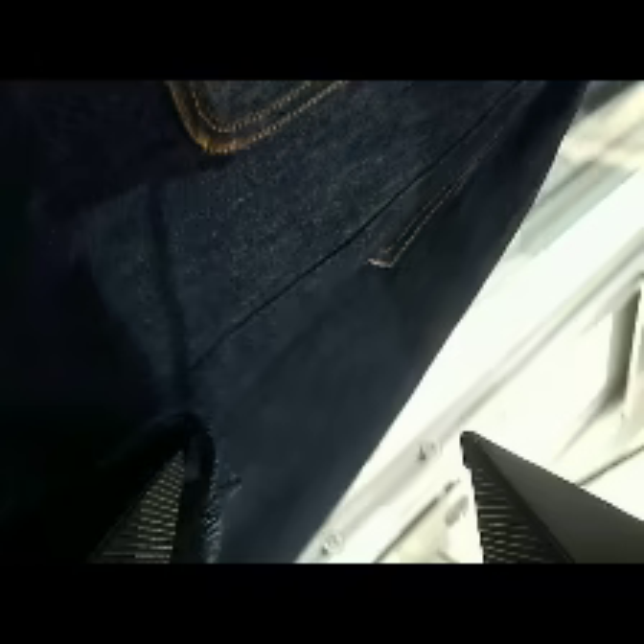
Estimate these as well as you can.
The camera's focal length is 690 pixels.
Need depth of pixel 487,389 from the camera. Report lengths in cm. Tell me briefly.
39.8 cm.
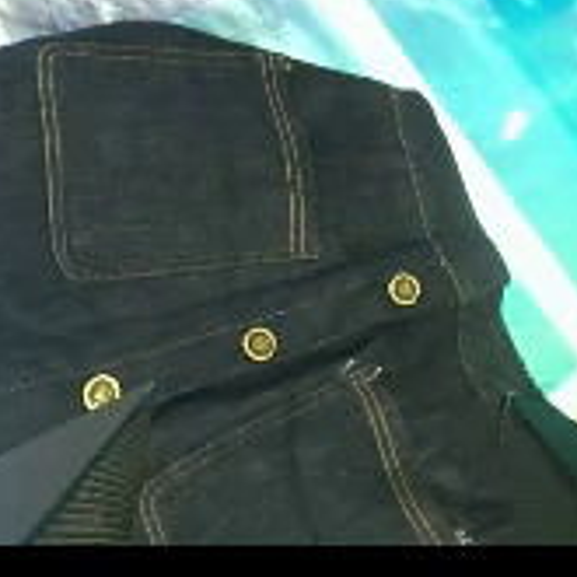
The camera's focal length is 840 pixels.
Need depth of pixel 484,152 from the camera. Report lengths in cm. Tell me briefly.
57.4 cm.
